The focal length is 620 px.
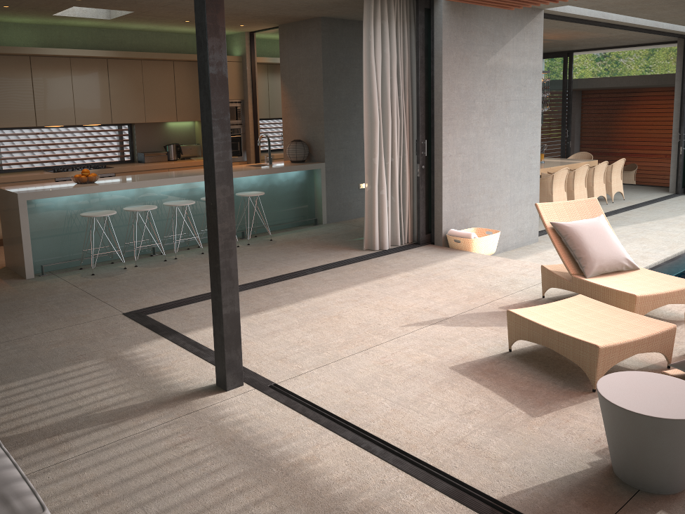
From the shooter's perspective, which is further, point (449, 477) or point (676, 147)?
point (676, 147)

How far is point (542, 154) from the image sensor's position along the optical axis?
69.4 feet

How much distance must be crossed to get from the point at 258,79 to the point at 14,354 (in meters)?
7.21

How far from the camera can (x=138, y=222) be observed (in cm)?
735

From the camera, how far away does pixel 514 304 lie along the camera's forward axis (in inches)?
211

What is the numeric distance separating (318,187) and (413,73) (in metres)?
2.41

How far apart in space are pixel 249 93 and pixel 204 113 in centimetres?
690

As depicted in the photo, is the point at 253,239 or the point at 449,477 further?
the point at 253,239

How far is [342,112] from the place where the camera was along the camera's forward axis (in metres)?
8.99

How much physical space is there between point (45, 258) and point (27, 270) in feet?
0.97

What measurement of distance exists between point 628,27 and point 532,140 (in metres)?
3.76

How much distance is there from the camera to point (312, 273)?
649cm

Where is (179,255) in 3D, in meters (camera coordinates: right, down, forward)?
(-1.93, -0.01, 7.33)

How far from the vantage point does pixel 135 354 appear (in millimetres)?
4408

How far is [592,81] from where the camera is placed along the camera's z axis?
50.8 ft

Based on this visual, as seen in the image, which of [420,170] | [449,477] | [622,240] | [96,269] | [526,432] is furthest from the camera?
[622,240]

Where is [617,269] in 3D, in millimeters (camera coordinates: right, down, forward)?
(2292, 105, 5208)

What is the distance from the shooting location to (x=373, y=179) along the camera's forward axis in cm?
716

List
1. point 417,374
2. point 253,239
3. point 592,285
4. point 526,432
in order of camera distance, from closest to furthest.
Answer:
point 526,432 < point 417,374 < point 592,285 < point 253,239

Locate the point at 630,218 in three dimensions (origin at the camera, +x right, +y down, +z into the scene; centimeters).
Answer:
(497, -68, 1071)

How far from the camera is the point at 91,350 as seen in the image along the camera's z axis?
450 centimetres

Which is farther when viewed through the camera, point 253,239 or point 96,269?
point 253,239

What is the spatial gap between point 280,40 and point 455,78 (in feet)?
10.6
